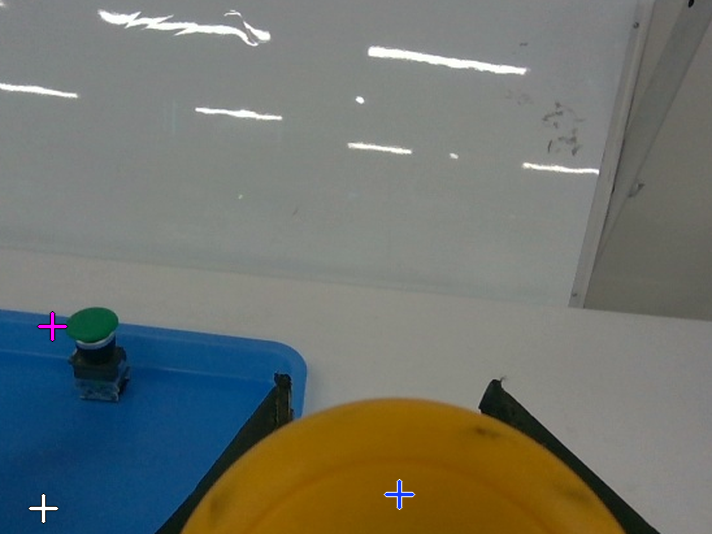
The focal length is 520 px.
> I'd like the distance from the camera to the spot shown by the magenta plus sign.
approx. 0.449 m
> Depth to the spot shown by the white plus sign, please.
approx. 0.345 m
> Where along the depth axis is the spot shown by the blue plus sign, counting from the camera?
approx. 0.068 m
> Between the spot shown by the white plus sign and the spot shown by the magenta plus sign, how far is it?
approx. 0.162 m
